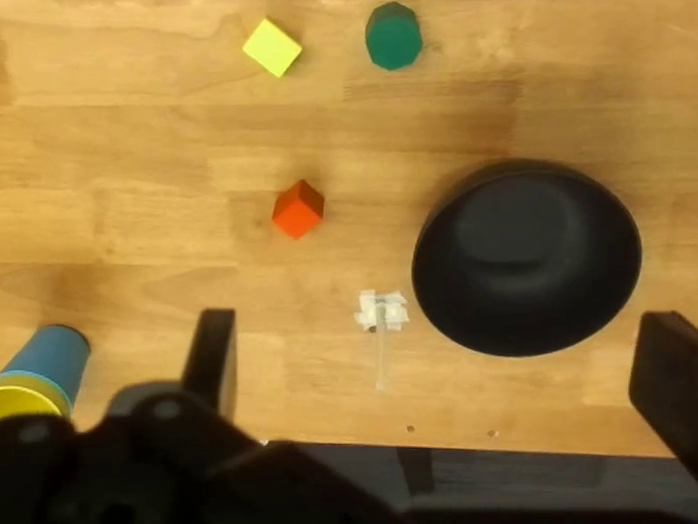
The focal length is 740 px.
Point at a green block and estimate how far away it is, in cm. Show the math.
Location: (395, 44)
Endpoints: (384, 4), (400, 67)
Span in the image = sqrt((400 - 384)^2 + (67 - 4)^2) = 65 px
Real span ≈ 4.6 cm
Distance from the camera = focal length * real span / span in the image = 740 * 4.6 / 65 = 52.4 cm
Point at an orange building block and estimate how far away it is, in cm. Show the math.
Location: (301, 203)
Endpoints: (280, 228), (316, 192)
Span in the image = sqrt((316 - 280)^2 + (228 - 192)^2) = 51 px
Real span ≈ 4.2 cm
Distance from the camera = focal length * real span / span in the image = 740 * 4.2 / 51 = 60.9 cm
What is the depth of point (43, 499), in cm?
9.4
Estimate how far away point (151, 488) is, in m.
0.111
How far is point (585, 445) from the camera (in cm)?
74.3
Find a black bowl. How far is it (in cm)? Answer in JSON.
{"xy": [526, 264], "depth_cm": 63.9}
